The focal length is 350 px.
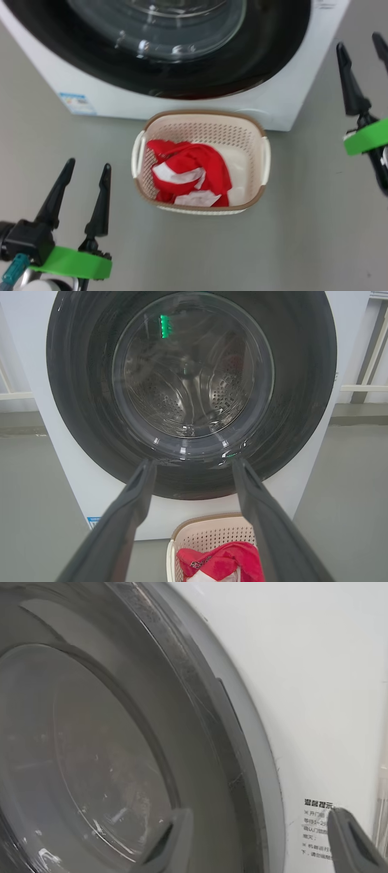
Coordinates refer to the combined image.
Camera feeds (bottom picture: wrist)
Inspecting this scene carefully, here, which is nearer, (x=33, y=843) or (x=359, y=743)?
(x=359, y=743)

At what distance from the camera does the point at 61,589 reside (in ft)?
0.928

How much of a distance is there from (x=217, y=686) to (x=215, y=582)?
0.072 meters

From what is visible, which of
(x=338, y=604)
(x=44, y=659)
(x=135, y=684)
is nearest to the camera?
(x=338, y=604)

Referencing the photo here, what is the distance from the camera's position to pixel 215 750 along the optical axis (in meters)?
0.228

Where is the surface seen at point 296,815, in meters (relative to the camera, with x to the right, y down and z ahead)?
(0.075, 0.064, 0.242)

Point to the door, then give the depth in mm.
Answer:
(215, 741), 226 mm

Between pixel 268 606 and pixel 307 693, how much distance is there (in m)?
0.060

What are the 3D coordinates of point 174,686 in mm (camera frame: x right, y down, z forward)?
(-13, -26, 236)

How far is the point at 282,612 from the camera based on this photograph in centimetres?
22.5

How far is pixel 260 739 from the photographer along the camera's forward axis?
0.239m

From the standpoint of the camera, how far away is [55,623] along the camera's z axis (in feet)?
1.014

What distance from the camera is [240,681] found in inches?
9.78

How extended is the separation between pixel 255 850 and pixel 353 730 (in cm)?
10.6

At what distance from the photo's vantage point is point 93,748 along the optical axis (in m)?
0.417

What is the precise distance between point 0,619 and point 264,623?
24.7cm

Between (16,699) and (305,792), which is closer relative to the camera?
(305,792)

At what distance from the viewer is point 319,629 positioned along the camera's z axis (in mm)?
214
